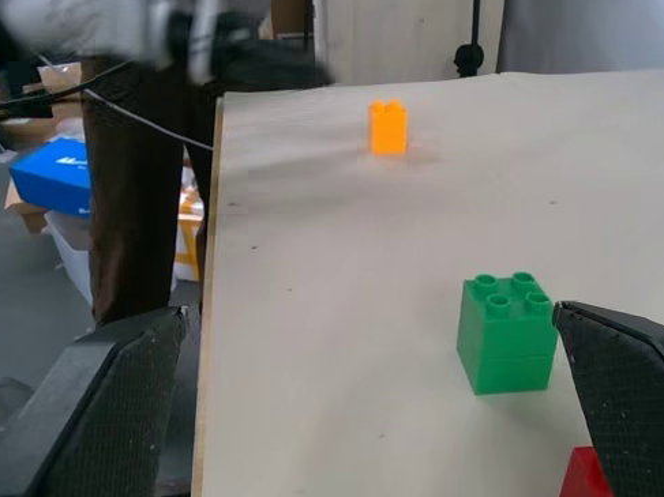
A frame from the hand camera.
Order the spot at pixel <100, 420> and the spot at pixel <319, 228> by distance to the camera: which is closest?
spot at pixel <100, 420>
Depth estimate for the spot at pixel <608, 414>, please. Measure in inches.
3.2
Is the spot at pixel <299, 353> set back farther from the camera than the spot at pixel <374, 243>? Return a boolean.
False
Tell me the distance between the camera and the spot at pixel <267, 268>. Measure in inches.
12.8
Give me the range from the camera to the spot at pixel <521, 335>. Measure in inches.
8.2
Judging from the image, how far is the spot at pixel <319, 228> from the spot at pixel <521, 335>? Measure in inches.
7.4
